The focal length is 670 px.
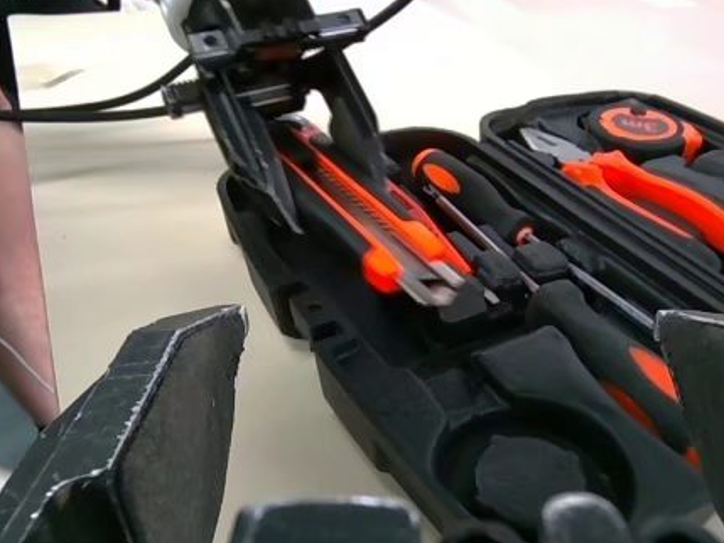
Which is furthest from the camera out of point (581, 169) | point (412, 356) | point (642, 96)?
point (642, 96)

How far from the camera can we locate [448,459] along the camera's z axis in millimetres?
203

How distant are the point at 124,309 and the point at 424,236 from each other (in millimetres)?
131

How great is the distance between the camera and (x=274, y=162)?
0.885 ft

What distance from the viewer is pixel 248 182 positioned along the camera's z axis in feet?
0.91

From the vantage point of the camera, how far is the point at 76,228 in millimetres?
342

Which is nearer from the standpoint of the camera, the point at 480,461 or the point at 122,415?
the point at 122,415

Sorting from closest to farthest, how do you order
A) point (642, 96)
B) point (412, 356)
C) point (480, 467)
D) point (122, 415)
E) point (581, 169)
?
point (122, 415), point (480, 467), point (412, 356), point (581, 169), point (642, 96)

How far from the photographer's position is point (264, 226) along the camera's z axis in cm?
28.2

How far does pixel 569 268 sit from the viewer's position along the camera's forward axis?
27.7cm

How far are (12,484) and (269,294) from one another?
193mm

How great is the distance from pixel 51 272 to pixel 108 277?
28 mm

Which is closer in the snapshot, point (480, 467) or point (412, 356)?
point (480, 467)

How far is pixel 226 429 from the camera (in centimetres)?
9.2

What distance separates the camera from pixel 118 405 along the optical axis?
0.07m

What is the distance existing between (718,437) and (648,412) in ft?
0.45

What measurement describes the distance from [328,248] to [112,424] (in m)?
0.21

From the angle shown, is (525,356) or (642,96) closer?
(525,356)

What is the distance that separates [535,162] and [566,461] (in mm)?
179

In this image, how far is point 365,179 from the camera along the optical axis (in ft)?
0.94

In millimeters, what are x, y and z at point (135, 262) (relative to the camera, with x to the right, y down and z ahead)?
(-105, -4, 316)

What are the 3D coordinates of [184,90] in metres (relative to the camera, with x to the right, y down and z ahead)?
(-0.072, -0.074, 0.281)

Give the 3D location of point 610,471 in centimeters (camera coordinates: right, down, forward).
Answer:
(7.6, 6.1, 19.5)
